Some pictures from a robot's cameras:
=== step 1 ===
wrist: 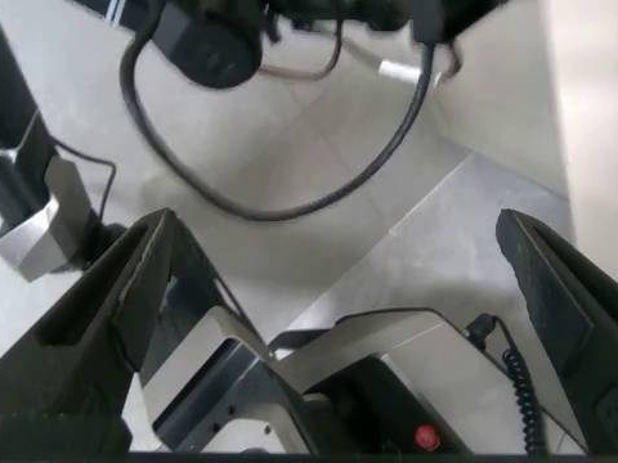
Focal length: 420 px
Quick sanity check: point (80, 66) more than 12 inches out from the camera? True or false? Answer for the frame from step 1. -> True
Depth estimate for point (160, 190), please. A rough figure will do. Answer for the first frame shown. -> 29 inches
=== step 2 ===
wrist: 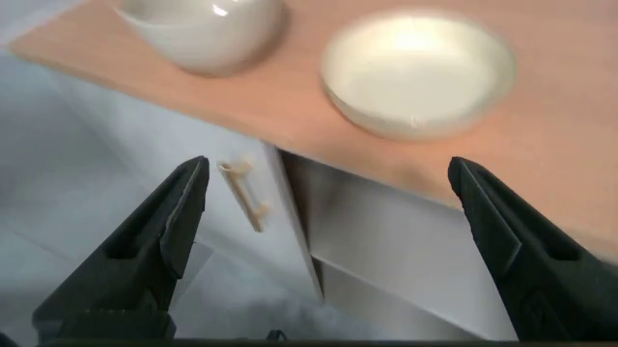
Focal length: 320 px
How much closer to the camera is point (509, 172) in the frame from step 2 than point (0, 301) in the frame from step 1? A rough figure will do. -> 19 inches
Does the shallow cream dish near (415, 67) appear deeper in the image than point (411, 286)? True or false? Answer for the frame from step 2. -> False
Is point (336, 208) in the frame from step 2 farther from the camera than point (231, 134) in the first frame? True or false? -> False
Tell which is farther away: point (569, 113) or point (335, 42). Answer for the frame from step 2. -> Point (335, 42)
